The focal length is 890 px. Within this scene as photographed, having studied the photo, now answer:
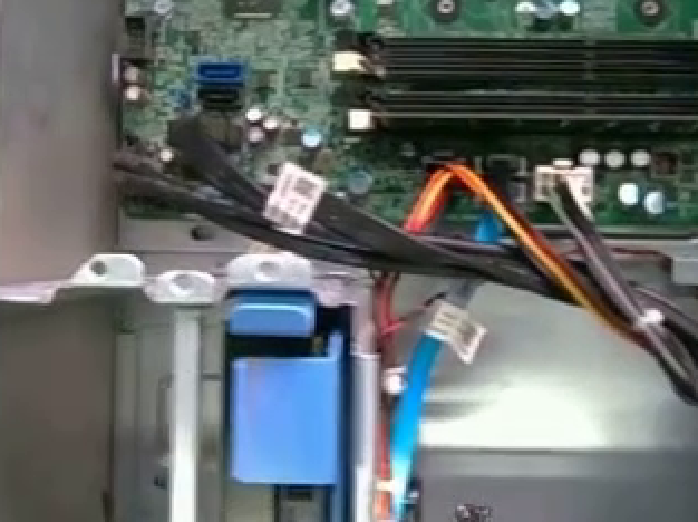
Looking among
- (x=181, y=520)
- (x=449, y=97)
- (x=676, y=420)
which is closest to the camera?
(x=181, y=520)

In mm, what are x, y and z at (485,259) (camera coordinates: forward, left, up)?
(268, -42, 0)

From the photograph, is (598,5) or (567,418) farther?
(567,418)

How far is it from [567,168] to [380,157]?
0.068m

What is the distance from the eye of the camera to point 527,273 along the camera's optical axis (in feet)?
0.886

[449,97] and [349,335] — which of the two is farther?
[449,97]

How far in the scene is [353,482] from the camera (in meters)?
0.197

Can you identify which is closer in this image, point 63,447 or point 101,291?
point 101,291

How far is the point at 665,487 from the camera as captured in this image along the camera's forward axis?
1.104 feet

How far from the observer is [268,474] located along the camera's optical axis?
0.187 metres

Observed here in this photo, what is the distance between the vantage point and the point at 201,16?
32.5 cm

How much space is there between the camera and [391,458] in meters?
0.274

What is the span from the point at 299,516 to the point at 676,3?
0.767 ft

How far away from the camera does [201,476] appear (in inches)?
7.60

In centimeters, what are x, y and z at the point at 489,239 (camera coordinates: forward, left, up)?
(28.1, -4.5, 0.7)

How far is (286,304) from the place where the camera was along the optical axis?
184 mm

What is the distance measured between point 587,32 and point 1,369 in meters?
0.227

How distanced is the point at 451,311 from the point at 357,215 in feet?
0.174

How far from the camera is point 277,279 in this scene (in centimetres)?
18.3

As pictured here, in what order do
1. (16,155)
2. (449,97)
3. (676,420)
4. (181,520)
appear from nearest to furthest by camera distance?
(181,520) < (16,155) < (449,97) < (676,420)

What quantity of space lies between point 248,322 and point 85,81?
0.473ft

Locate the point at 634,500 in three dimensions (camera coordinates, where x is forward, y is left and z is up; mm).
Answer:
(337, -109, -91)

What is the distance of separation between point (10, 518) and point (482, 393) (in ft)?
0.570
